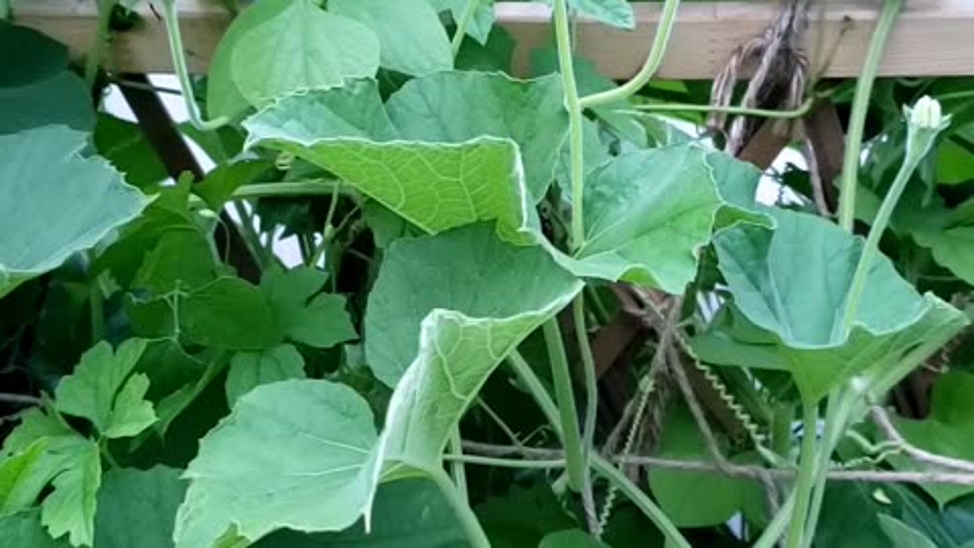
> What's the camera's distance to the sunlit leaf @ column 108, row 390 (m)?
1.32 m.
> From where this photo was taken, how far away is point column 414, row 61 (m)?
1.33 m.
> Less than 2.8 m from the camera: is that where the small sprout is?
Yes.
> Compute the depth of the vine stem @ column 879, row 232 in camera coordinates. [m]
1.22 m.
> Compute the norm of the vector from the vine stem @ column 879, row 232 to the green leaf @ column 400, row 163. [m]
0.28 m.
> Say the depth of the green leaf @ column 400, row 163. [m]
1.14 m.
